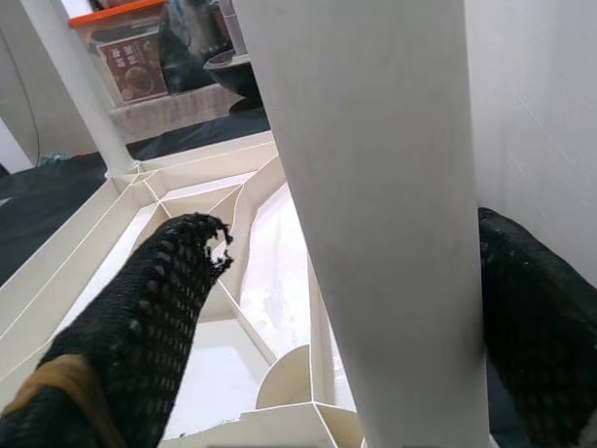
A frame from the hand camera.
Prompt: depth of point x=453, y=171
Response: About 6.0 cm

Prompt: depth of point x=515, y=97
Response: About 35.1 cm

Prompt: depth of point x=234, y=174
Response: About 54.9 cm

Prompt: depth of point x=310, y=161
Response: About 6.2 cm

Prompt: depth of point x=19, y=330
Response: About 35.6 cm

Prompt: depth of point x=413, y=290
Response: About 6.6 cm

